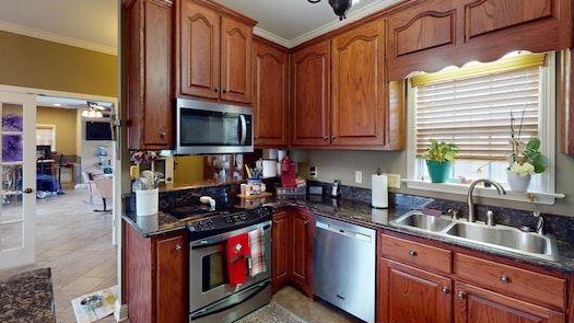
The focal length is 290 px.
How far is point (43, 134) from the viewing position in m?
8.98

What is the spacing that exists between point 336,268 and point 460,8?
206 cm

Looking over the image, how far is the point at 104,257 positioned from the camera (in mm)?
3552

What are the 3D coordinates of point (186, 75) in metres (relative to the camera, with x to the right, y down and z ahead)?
(-0.77, -0.65, 2.18)

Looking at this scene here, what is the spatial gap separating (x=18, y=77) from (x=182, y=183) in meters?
2.31

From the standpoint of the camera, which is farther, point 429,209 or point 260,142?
point 260,142

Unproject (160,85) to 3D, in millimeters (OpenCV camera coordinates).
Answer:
(-928, -546, 2079)

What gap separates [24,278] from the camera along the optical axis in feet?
3.10

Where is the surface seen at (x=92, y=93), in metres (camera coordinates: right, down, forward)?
(-2.47, -0.85, 3.57)

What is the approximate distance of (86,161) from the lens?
9782mm

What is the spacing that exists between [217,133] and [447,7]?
6.17 feet

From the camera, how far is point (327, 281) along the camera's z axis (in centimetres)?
240

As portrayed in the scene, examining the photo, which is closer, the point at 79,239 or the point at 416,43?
the point at 416,43

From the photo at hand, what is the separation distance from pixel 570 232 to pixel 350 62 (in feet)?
6.33

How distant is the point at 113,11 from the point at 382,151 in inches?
115

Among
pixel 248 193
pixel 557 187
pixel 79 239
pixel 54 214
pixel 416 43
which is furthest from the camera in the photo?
pixel 54 214

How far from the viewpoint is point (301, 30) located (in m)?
3.10

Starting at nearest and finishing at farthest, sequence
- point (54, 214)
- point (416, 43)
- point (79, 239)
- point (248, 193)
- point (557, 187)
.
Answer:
point (557, 187) → point (416, 43) → point (248, 193) → point (79, 239) → point (54, 214)

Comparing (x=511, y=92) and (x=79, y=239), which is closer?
(x=511, y=92)

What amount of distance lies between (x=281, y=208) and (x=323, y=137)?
2.63 feet

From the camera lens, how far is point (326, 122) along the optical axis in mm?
2788

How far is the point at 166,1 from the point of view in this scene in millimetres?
2094

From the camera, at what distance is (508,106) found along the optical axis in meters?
2.08
